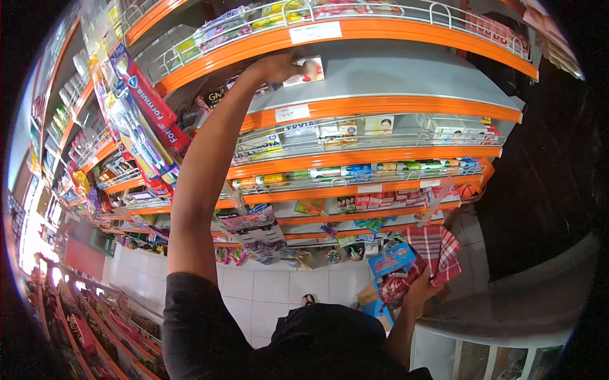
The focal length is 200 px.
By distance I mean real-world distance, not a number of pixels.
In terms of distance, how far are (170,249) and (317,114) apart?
0.340 meters

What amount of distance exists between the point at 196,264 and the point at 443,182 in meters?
0.843

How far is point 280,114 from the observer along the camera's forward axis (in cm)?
35.6

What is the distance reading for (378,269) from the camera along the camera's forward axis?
0.996 metres

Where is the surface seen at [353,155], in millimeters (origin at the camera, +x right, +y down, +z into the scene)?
(113, -91, 463)

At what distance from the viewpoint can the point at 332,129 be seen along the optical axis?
424 millimetres

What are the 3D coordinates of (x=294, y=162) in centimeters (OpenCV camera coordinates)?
(-3.2, -7.7, 49.7)

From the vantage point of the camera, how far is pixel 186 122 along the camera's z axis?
0.619m

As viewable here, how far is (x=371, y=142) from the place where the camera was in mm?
427

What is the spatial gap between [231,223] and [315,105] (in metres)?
0.558

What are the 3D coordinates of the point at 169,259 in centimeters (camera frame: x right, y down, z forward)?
(-18.1, 8.7, 19.8)

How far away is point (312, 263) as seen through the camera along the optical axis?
1.279 meters

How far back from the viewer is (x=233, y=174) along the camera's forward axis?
1.725 ft

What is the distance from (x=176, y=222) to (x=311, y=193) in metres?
0.440

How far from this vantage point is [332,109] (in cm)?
34.5

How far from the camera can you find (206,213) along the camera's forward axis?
9.53 inches

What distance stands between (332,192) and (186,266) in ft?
1.547
